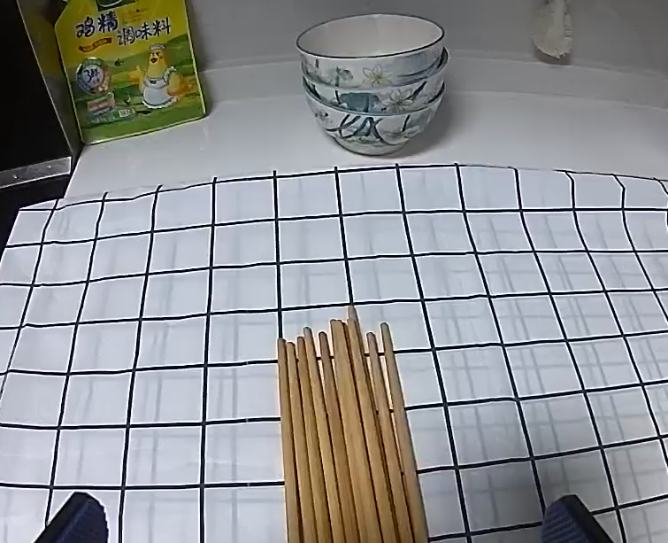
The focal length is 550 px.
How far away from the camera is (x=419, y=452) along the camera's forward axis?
0.29 meters

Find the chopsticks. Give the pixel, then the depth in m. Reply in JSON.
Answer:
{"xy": [363, 532], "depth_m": 0.255}

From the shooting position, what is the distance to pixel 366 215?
0.40 meters

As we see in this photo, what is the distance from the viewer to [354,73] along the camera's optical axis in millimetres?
378

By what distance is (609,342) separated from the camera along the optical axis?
0.34 m

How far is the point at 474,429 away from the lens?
0.30 meters

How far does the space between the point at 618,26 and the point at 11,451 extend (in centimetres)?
66.3

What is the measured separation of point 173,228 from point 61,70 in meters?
0.21

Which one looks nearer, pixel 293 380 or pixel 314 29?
pixel 293 380

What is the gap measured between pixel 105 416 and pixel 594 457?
296 millimetres

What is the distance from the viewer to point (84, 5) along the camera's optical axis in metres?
0.41

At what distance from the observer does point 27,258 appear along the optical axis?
0.38 meters

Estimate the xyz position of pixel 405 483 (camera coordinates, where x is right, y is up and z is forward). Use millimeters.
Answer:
(39, -113, 274)

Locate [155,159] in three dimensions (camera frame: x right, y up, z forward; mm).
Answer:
(-160, 105, 468)

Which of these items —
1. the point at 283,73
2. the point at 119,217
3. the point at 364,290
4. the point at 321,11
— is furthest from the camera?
the point at 283,73

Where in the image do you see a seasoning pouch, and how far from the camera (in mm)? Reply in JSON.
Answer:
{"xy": [131, 49], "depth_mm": 450}

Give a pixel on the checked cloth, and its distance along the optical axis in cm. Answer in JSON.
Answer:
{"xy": [150, 373], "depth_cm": 32.0}

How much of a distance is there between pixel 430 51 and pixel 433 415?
0.850ft

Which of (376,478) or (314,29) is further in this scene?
(314,29)

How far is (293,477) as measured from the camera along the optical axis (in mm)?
276
